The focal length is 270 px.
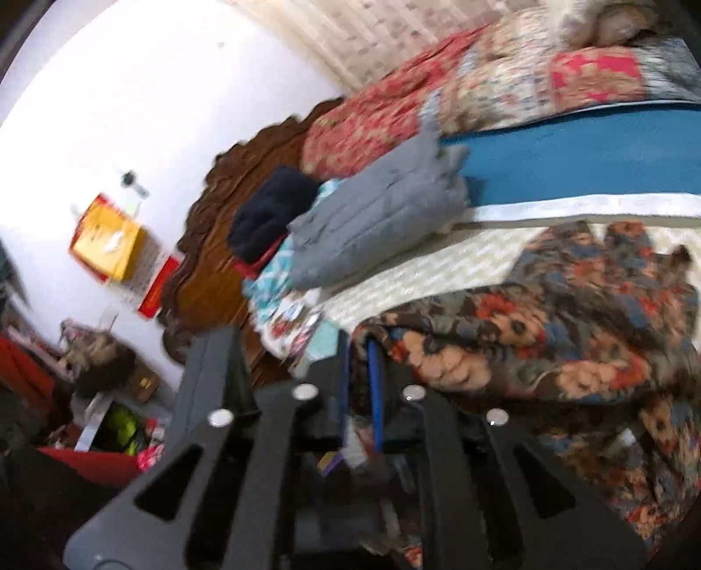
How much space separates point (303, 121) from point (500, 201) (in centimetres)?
131.5

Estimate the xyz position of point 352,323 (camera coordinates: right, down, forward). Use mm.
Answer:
(-4, 94, 565)

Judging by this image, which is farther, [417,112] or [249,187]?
[249,187]

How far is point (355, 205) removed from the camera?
0.586 meters

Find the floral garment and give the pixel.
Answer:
[547,324]

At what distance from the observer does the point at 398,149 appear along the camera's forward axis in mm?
519

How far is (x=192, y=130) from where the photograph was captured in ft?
3.650

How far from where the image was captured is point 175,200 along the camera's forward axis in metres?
1.127

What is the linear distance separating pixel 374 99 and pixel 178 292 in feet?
4.399

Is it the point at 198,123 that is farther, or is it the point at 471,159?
the point at 198,123

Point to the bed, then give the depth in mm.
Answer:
(438, 267), 481 mm

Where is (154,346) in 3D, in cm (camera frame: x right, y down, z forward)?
(-109.3, 36.5, 114.5)

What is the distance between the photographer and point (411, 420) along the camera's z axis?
76 mm

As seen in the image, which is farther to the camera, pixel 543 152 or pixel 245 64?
pixel 245 64

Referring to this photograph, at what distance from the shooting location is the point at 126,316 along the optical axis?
106.2cm

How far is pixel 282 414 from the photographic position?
0.233 ft

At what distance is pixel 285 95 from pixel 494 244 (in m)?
1.557

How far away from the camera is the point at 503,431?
6.1cm

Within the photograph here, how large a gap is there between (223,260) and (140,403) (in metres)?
1.038
